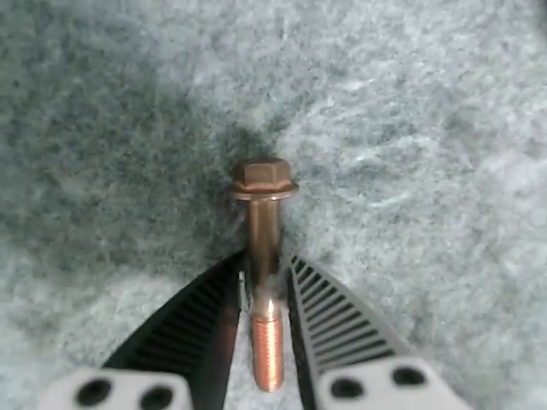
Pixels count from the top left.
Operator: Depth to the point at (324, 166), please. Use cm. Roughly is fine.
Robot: The point at (324, 166) appears at a camera distance of 11 cm.
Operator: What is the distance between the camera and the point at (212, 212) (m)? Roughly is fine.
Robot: The camera sees the point at (212, 212) at a depth of 0.11 m.
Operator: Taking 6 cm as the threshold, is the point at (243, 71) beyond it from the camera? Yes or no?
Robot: yes
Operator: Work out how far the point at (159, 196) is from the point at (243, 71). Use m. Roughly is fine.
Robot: The distance of the point at (159, 196) from the point at (243, 71) is about 0.04 m.
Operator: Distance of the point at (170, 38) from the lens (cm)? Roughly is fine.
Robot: The camera is separated from the point at (170, 38) by 10 cm.
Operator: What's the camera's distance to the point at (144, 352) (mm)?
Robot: The distance between the lens and the point at (144, 352) is 86 mm.
